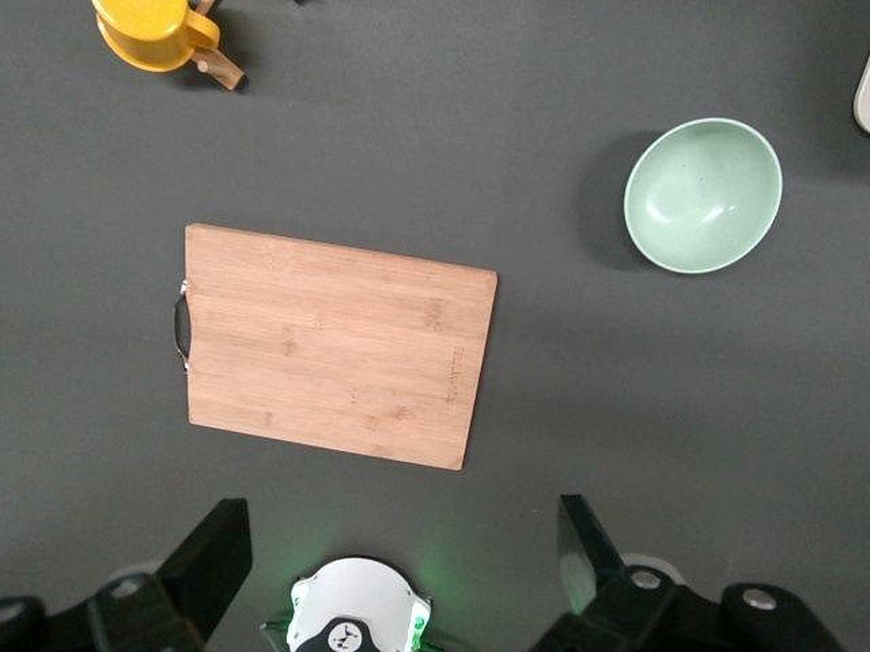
**Question:** How far do the fingertips need to slide left or right to match up with the board at x=333, y=347? Answer in a sentence.
**Answer:** That's 106 mm left.

**Question:** Where is the board at x=333, y=347 vertically relative to where my hand is pointing, in the wrist camera image? Answer in a sentence.
**Answer:** Move 9 mm up.

**Question:** How far forward must the end effector still travel before its fingertips draw even with the board at x=333, y=347? Tell me briefly.
**Answer:** Approximately 418 mm.

